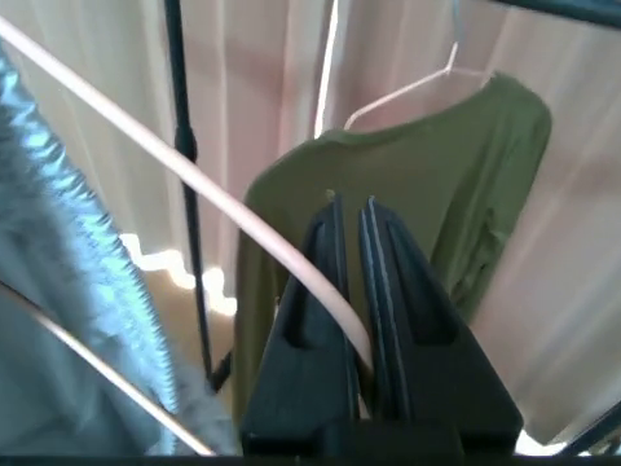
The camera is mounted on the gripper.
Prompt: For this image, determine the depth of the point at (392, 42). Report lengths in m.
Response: 0.624 meters

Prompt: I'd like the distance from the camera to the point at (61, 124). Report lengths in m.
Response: 1.089 meters

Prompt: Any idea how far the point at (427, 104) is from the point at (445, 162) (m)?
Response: 0.253 meters

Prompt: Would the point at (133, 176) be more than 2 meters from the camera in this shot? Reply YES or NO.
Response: NO

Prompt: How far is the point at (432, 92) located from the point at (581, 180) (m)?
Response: 0.281 meters

